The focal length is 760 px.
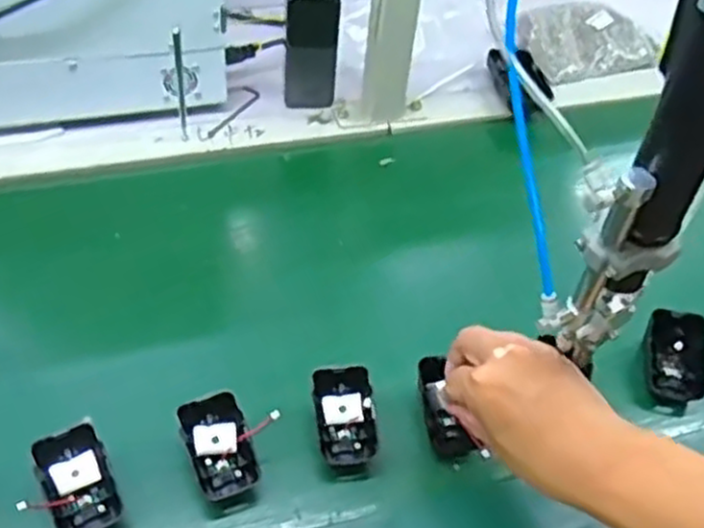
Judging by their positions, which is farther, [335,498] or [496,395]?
[335,498]

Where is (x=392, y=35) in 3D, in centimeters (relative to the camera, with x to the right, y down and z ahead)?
(3.9, -22.5, 74.6)

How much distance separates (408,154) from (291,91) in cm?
15.9

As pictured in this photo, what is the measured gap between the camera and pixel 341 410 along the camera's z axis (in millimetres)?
547

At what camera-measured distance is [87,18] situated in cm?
68.7

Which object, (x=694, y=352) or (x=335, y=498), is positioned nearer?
(x=335, y=498)

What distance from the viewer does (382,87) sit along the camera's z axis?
2.591ft

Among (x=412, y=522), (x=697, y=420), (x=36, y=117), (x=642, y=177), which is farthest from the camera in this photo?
(x=36, y=117)

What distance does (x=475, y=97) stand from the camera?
0.858 m

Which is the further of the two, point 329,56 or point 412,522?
point 329,56

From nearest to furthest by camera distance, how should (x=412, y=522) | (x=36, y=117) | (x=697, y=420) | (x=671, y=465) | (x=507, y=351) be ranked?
(x=671, y=465)
(x=507, y=351)
(x=412, y=522)
(x=697, y=420)
(x=36, y=117)

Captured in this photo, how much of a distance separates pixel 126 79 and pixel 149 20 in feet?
0.211

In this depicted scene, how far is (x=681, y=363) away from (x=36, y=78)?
624 millimetres

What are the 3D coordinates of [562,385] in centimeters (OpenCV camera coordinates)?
(12.3, 7.1, 44.8)

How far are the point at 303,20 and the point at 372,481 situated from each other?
1.508ft

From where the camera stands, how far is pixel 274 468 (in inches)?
21.37

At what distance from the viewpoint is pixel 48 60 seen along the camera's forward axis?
702 millimetres

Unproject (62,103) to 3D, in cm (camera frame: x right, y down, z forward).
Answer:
(-28.5, -15.9, 73.4)

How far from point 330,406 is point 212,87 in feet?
1.262

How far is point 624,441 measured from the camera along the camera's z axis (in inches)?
17.01

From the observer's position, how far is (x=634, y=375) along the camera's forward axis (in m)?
0.610

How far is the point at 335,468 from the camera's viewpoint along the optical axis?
21.20 inches
